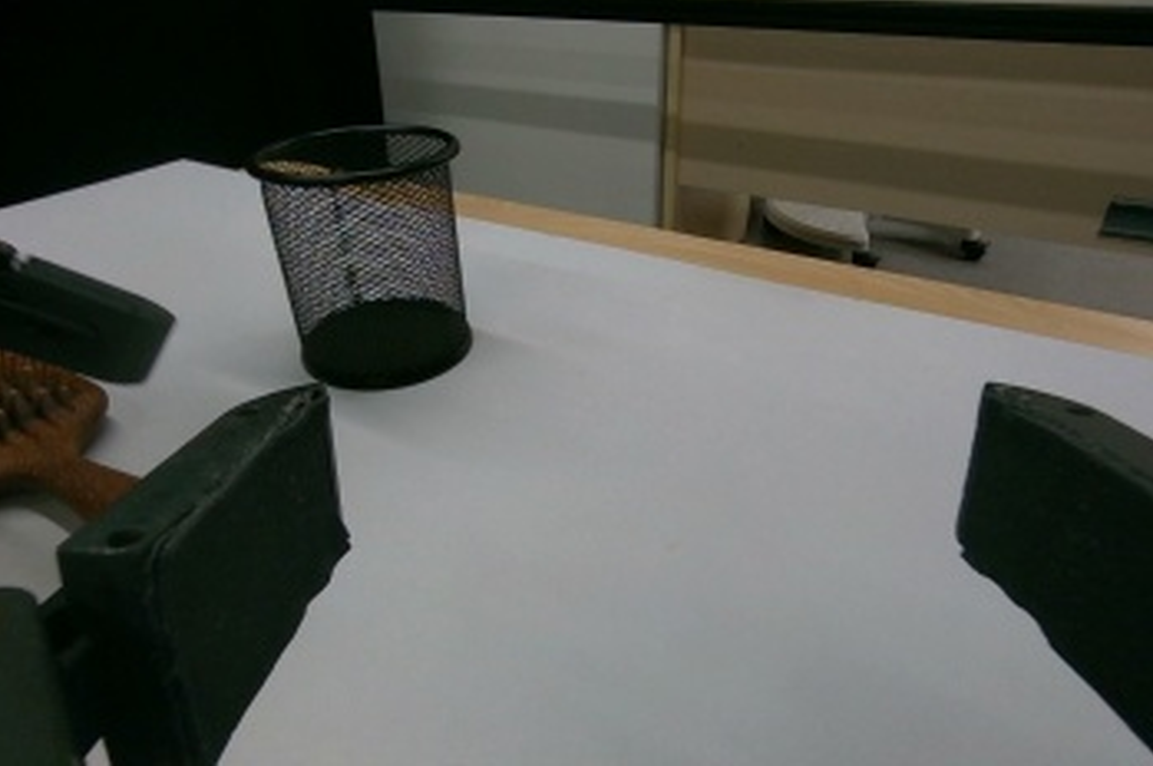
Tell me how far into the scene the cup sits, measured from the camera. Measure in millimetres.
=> 294
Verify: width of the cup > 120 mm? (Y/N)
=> N
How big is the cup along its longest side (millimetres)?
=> 126
